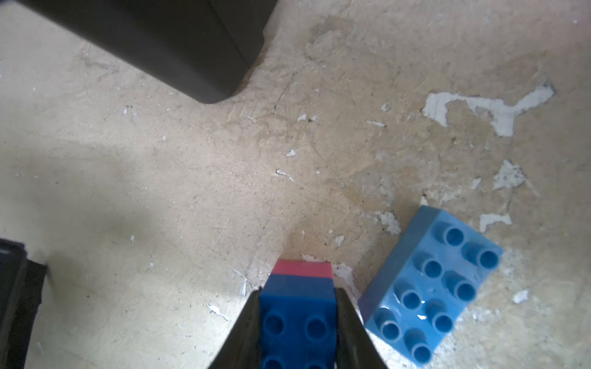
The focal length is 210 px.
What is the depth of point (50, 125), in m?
0.138
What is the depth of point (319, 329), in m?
0.081
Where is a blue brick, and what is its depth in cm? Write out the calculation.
Pixel: (440, 263)
Edge pixels: (386, 342), (466, 225)
Apparent size = sqrt((466 - 386)^2 + (342 - 225)^2) = 142 px
Real size: about 6.3 cm
Distance from the camera = focal length * real size / apparent size = 210 * 6.3 / 142 = 9.3 cm
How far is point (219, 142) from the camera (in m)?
0.125
